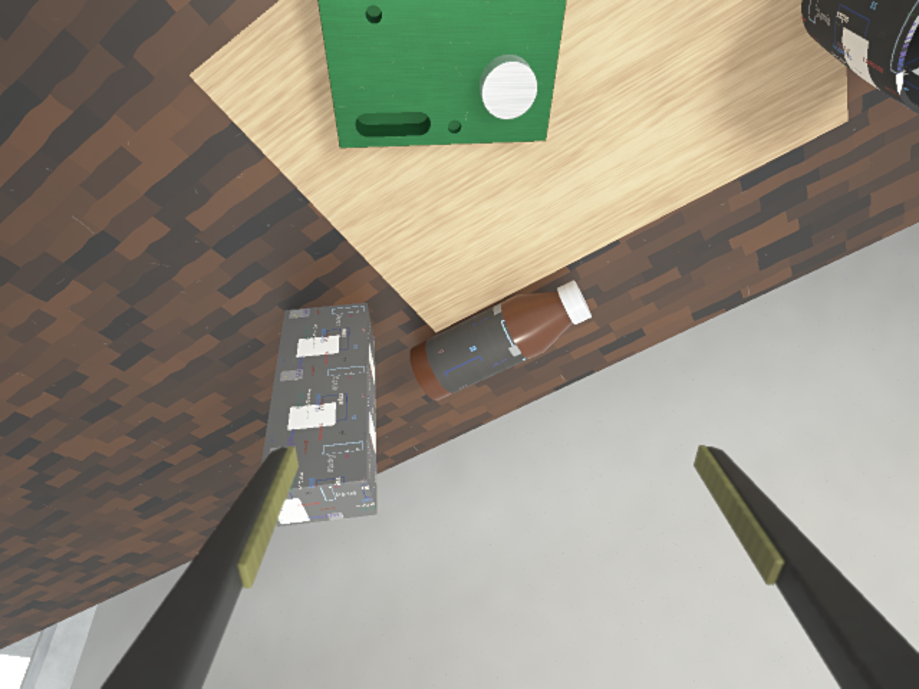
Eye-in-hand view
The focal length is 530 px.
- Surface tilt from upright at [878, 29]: 1 deg
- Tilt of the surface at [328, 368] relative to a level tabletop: 90 deg
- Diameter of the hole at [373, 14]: 0.8 centimetres
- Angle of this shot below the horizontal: 43 deg
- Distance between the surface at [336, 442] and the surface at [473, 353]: 12.3 centimetres
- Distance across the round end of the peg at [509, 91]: 2.8 centimetres
